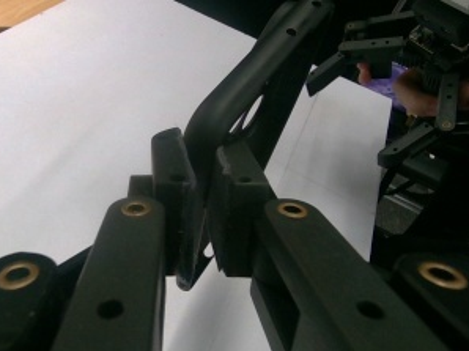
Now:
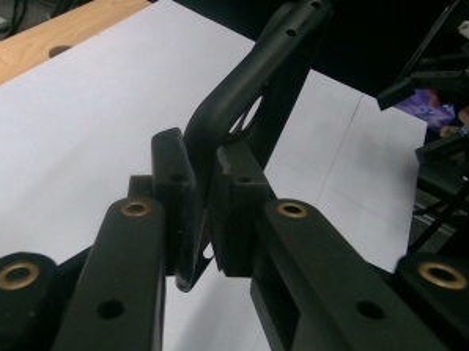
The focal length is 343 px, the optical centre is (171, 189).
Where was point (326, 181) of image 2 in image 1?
[288, 164]
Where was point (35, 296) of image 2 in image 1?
on the gripper
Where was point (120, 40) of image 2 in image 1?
[66, 19]
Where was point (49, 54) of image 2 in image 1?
out of view
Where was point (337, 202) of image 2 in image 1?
[300, 185]
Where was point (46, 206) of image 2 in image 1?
out of view
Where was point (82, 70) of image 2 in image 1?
[21, 52]
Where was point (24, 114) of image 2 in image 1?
out of view
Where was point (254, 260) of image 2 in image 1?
on the gripper
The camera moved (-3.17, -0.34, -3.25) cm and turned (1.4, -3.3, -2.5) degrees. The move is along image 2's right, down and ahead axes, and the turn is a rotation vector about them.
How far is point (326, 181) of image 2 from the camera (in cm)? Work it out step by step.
Match in image 1: (288, 164)
Lens distortion: small
Corrected for the turn = (288, 164) rotated by (-1.4, 3.3, 2.5) degrees = (311, 178)
Parallax in x = 311 - 326 = -15 px
Pixels from centre = 311 - 171 = 140 px
Depth = (focal length * move right - pixels from centre * move ahead) / parallax = (343 * (-3.17) - 140 * (-3.25)) / (-15) = (-1087.31 - (-455)) / (-15) = -632.31 / (-15) = 42.2 cm
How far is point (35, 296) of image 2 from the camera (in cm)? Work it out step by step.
Match in image 1: it moves with the camera, so can't triangulate
Depth by eye ~ 5.9 cm
